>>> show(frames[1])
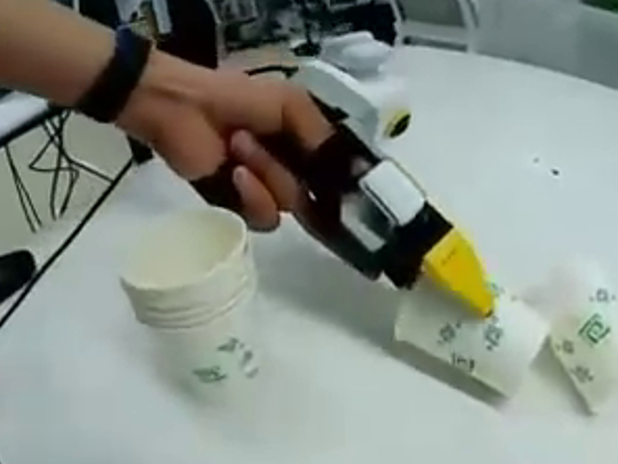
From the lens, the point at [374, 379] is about 27.3 cm away.
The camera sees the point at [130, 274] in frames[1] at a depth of 22.1 cm.
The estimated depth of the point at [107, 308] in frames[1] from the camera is 35.5 cm.
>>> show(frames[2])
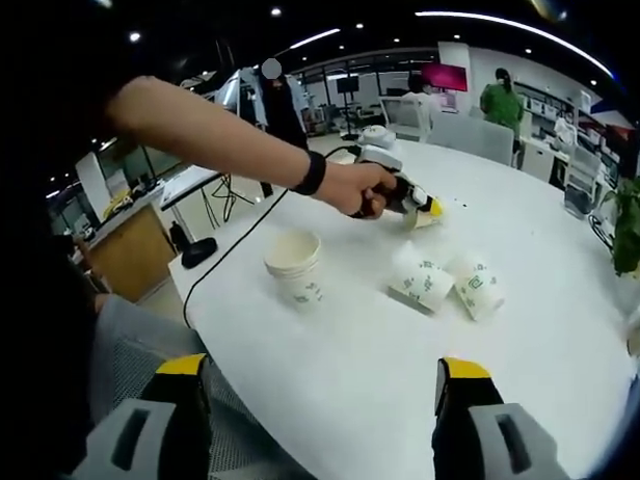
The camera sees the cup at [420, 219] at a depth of 38.2 cm.
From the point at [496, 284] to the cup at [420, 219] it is 19.7 cm.
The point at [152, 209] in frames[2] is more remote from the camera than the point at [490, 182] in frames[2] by 80.0 cm.
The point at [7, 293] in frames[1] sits 38.2 cm from the camera.
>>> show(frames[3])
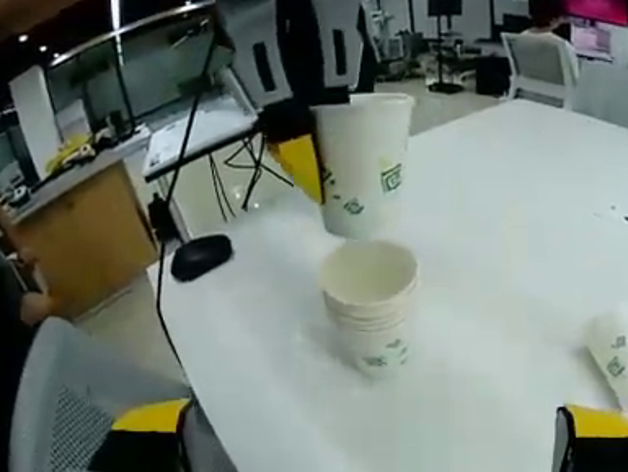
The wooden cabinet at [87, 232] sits 153.1 cm from the camera.
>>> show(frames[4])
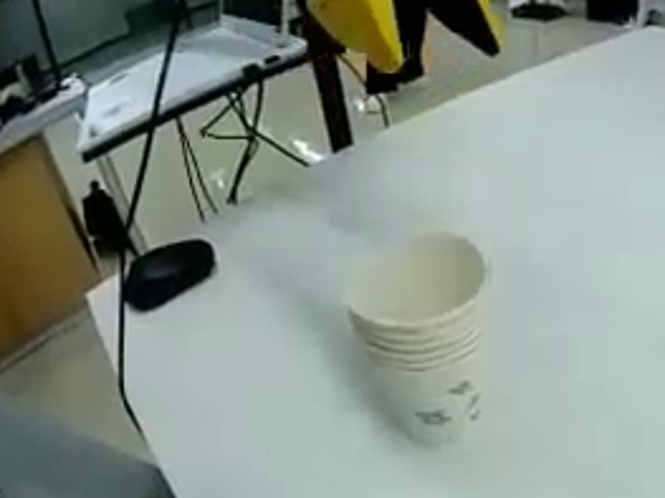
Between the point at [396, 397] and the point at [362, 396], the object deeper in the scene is the point at [362, 396].
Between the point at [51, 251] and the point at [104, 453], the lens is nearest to the point at [104, 453].
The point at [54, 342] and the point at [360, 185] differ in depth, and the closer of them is the point at [360, 185].
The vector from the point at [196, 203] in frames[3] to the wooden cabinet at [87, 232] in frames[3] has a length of 92.1 cm.
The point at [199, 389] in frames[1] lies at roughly 26.1 cm from the camera.
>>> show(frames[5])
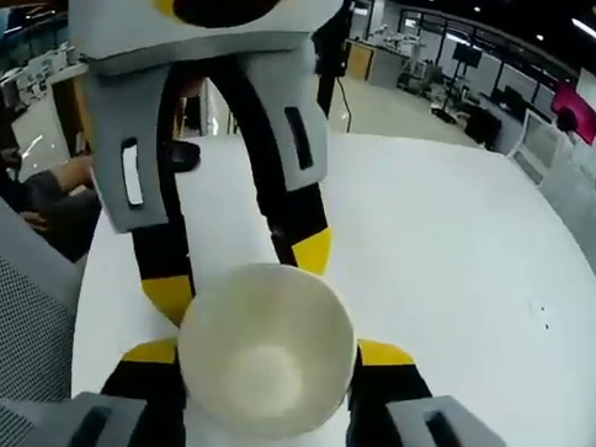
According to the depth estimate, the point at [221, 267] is 24.3 cm from the camera.
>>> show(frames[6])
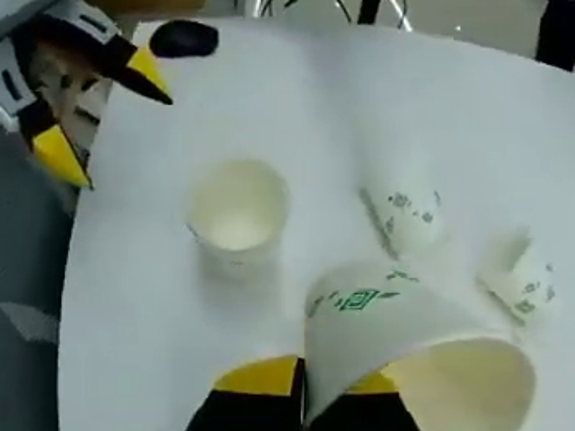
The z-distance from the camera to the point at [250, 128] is 38.1 cm.
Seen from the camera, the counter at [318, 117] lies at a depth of 40.1 cm.
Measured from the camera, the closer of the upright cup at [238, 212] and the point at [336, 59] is the upright cup at [238, 212].
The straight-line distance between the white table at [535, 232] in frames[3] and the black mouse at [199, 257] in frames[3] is 47.1 cm.
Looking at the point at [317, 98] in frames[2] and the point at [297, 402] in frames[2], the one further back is the point at [317, 98] in frames[2].
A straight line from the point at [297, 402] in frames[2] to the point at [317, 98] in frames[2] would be 592.5 cm long.
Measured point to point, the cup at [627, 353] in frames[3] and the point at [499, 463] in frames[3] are 13.9 cm apart.
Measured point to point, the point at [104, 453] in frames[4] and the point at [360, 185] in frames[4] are 38.2 cm apart.
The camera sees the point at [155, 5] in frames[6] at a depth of 159.9 cm.
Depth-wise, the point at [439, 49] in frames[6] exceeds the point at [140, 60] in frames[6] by 28.3 cm.
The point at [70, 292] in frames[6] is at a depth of 27.6 cm.
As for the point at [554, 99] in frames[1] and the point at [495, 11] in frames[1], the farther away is the point at [495, 11] in frames[1].
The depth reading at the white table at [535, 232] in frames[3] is 39.6 cm.
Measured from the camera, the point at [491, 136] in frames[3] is 70.1 cm away.
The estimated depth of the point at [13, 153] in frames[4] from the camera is 152.7 cm.
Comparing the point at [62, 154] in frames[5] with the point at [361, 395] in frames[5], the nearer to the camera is the point at [361, 395] in frames[5].
